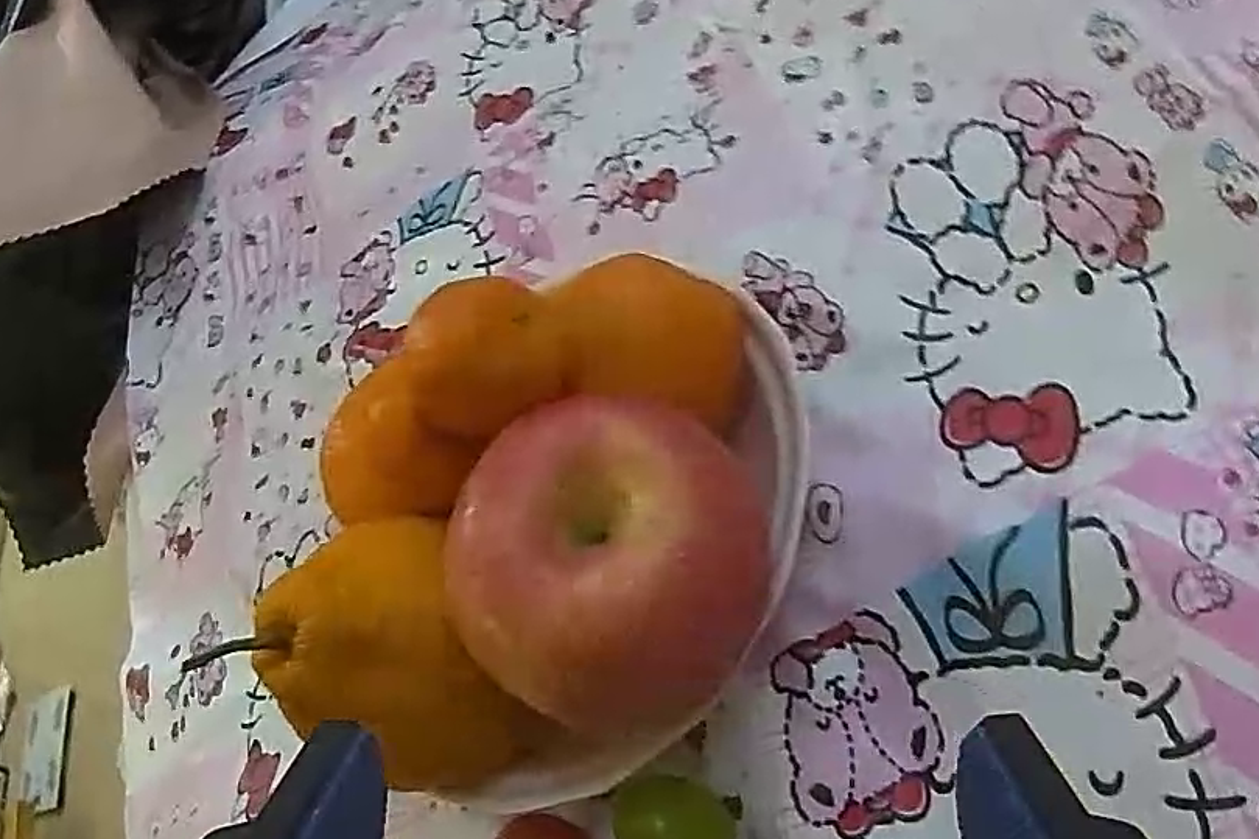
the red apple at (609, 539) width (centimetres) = 7.9
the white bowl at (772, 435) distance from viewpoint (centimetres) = 28.7
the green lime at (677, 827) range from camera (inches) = 9.7
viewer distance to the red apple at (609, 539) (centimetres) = 22.1
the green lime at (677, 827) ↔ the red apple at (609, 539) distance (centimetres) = 8.5
